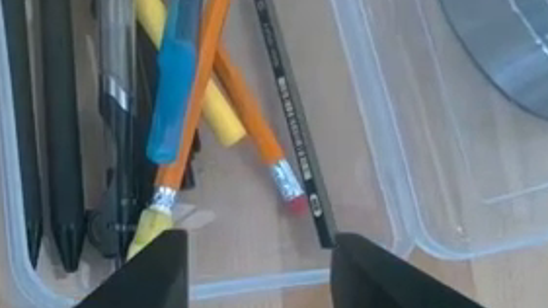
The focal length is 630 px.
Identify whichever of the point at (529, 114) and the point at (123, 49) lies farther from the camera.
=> The point at (529, 114).
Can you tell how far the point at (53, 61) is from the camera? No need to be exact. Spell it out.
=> Nineteen centimetres.
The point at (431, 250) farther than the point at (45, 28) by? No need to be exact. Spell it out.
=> Seven centimetres.
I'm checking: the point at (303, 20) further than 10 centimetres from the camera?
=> Yes.
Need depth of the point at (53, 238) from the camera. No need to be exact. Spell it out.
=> Eighteen centimetres.
